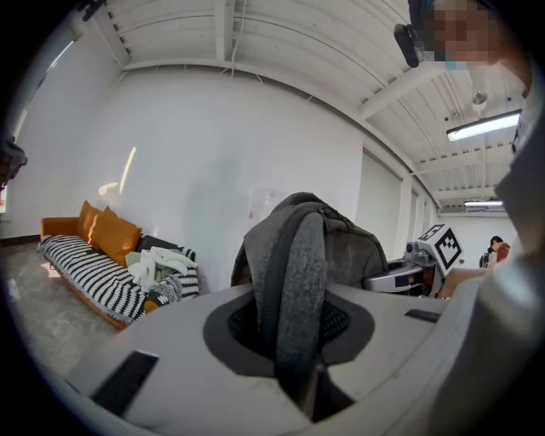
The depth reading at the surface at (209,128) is 1.041 metres.
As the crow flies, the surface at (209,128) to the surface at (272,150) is 0.686 metres.
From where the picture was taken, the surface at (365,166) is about 1.721 metres away.
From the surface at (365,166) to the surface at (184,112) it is 2.498 metres.
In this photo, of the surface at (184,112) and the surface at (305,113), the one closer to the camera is the surface at (184,112).
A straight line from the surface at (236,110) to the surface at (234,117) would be 0.100 metres long.
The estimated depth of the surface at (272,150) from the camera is 1.220 metres.
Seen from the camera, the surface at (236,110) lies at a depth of 1.113 metres.
